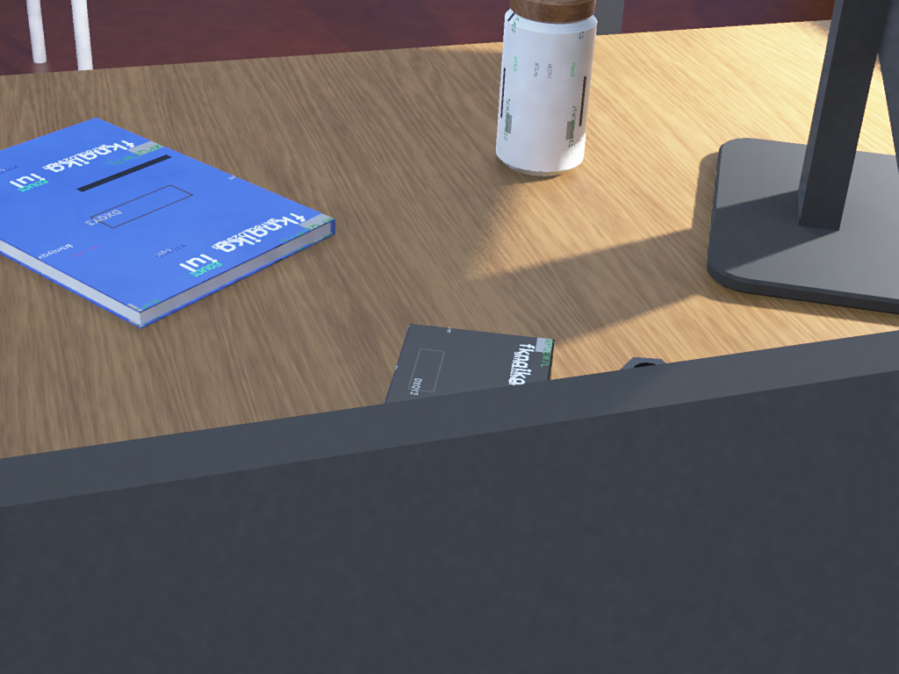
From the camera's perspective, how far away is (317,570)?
0.37 meters

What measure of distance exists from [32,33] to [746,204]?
96.50 inches

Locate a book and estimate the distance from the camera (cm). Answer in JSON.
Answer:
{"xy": [140, 221], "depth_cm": 83.4}

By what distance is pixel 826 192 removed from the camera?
858mm

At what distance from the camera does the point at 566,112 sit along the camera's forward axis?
0.92 metres

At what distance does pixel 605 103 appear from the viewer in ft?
3.48

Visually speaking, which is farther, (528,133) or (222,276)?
(528,133)

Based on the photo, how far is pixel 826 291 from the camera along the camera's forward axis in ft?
2.63

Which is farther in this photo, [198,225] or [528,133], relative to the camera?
[528,133]

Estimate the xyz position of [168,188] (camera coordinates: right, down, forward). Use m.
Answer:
(-0.179, -0.095, 0.875)

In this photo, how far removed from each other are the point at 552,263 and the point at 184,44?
252.4cm

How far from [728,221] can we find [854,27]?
14.1 centimetres

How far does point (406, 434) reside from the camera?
364 mm

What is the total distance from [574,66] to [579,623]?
21.75 inches

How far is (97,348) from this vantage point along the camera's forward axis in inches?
28.79

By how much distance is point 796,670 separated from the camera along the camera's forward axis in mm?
462

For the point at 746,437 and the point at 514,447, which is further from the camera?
the point at 746,437

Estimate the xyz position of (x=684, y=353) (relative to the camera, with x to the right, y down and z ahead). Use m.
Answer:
(0.129, 0.009, 0.754)
